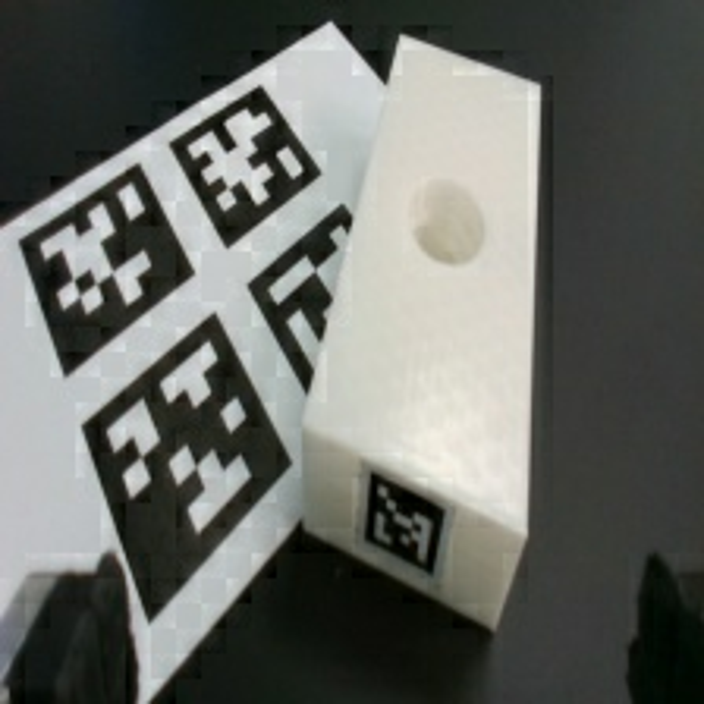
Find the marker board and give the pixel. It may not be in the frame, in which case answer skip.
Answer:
column 158, row 315
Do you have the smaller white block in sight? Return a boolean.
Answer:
True
